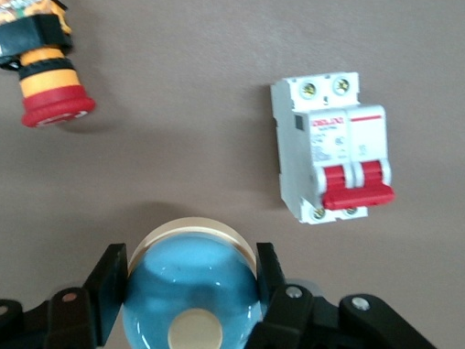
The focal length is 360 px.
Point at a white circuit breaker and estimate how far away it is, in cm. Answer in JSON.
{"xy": [332, 136], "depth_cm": 15.7}
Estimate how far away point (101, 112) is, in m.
0.21
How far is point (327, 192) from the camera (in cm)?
15.6
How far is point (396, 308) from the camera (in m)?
0.24
